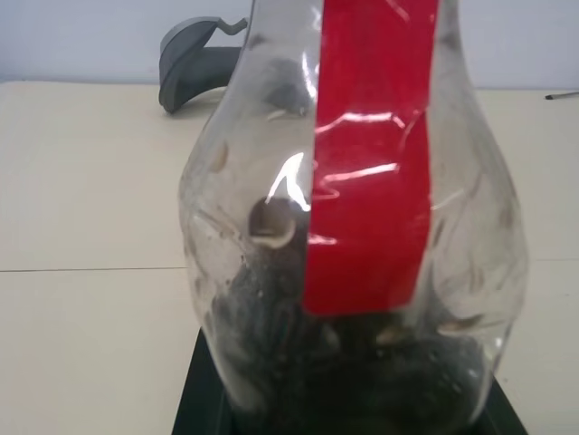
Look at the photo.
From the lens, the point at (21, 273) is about 0.21 metres away.
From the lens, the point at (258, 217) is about 0.17 metres away.
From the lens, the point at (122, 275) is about 0.21 metres away.
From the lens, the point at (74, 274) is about 0.21 metres away.
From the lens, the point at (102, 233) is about 0.24 metres away.
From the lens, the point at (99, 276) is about 0.21 metres away.
